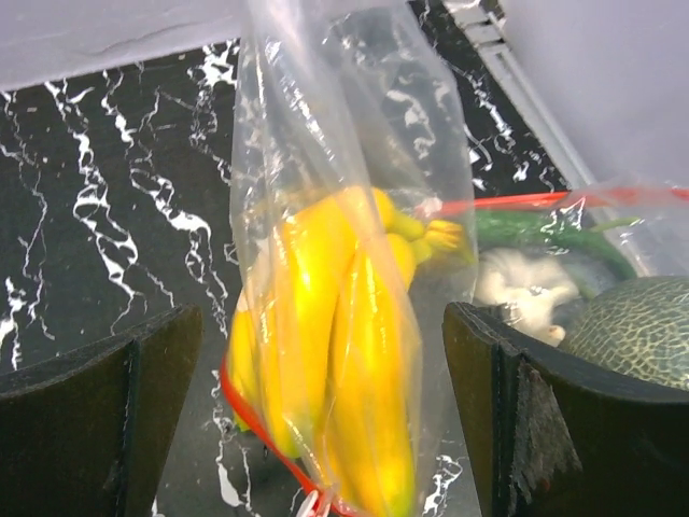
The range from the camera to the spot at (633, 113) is 36.6 cm.
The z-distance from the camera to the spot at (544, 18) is 43.5 cm.
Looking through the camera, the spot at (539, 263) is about 30.5 cm away.
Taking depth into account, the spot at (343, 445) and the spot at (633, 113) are 37.5 cm apart.
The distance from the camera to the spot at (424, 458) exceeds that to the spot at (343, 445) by 9.1 cm.
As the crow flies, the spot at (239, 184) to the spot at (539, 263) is 23.6 cm.
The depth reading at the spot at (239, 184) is 33.7 cm.
